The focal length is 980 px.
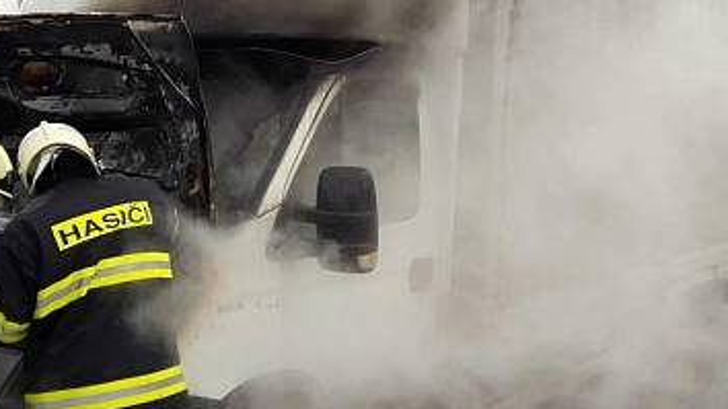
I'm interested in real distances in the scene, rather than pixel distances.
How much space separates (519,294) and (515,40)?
122 cm

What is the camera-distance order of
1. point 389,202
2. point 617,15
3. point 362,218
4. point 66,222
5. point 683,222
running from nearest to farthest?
point 66,222 < point 362,218 < point 389,202 < point 617,15 < point 683,222

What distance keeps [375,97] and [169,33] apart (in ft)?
3.49

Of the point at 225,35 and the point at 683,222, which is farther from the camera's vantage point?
the point at 683,222

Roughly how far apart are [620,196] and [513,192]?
1.64m

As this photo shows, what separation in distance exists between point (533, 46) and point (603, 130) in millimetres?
1163

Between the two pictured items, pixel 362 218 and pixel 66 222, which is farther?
pixel 362 218

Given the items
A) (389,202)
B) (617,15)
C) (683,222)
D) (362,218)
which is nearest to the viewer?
(362,218)

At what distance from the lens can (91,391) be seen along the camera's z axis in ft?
8.68

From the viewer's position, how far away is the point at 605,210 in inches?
228

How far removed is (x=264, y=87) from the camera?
12.5ft

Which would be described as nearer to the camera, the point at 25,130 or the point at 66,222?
the point at 66,222

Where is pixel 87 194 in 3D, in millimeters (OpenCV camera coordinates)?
(-780, -29, 2714)

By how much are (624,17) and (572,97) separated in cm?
99

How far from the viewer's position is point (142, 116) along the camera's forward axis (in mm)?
3450

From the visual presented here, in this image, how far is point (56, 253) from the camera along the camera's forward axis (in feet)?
8.62

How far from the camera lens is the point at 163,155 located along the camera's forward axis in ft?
11.3

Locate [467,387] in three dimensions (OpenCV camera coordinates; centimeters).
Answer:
(49, 87, 470)

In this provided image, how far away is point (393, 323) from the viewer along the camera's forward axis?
13.7 feet

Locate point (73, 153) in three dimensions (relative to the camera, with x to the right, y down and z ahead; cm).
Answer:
(-83, -15, 274)

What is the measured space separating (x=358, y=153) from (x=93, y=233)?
1.51m

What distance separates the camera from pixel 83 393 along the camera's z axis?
104 inches

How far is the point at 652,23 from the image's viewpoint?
640 centimetres
